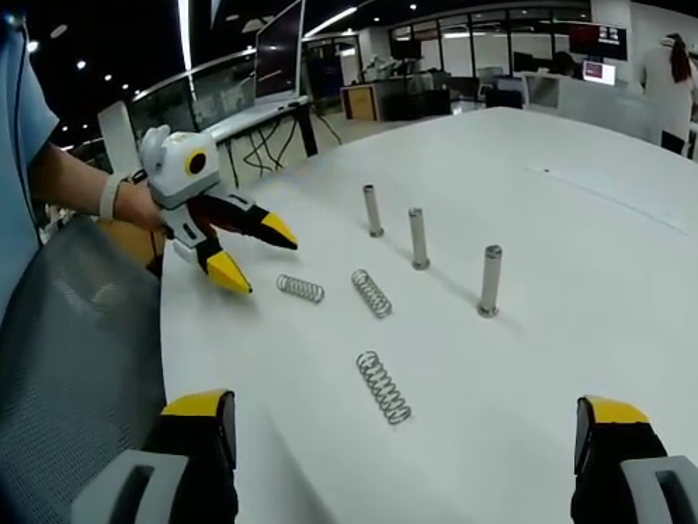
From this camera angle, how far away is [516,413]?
140 millimetres

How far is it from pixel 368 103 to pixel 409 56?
106.3cm

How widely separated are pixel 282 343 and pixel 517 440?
185 millimetres

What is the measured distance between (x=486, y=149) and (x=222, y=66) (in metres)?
6.200

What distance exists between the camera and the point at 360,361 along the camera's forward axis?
0.614 feet

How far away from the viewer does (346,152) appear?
2.190 feet

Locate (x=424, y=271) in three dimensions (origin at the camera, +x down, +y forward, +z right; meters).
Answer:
(0.009, 0.265, 0.069)

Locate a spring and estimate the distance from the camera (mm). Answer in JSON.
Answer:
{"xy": [384, 388], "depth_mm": 173}

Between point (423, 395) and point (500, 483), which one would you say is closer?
point (500, 483)

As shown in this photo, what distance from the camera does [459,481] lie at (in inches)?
4.68

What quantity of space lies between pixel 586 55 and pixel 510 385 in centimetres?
347.1

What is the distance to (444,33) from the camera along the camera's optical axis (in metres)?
4.363

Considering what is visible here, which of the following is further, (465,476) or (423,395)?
(423,395)

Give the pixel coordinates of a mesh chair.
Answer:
[72,349]

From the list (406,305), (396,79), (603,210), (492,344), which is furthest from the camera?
(396,79)

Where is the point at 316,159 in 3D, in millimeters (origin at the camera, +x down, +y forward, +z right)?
(-240, 672, -81)

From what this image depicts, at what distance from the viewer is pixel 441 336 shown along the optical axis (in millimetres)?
203

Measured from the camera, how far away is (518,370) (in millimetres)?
162

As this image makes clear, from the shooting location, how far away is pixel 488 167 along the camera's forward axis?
43.9 cm
